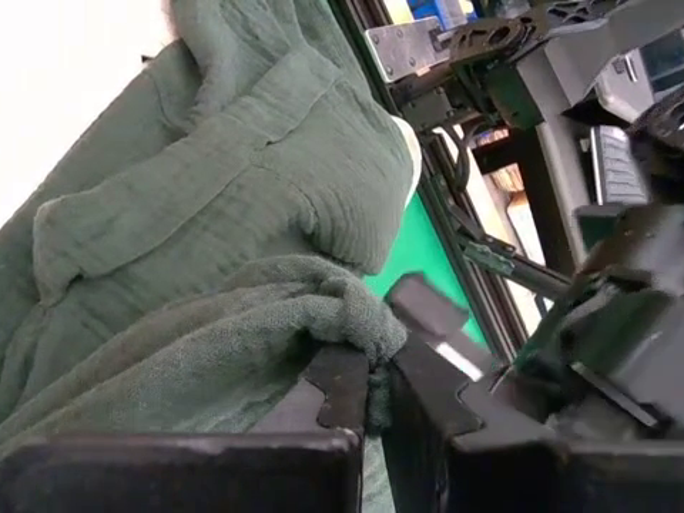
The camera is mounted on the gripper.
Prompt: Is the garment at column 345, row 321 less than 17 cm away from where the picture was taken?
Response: yes

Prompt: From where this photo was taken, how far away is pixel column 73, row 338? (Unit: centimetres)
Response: Around 15.8 cm.

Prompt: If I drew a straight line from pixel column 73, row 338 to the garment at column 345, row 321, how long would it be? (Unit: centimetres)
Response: Close to 11.8 cm.

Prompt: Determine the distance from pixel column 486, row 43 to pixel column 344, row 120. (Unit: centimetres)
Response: It's about 17.7 cm.

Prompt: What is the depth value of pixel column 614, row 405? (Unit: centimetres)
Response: That's 14.4 cm.

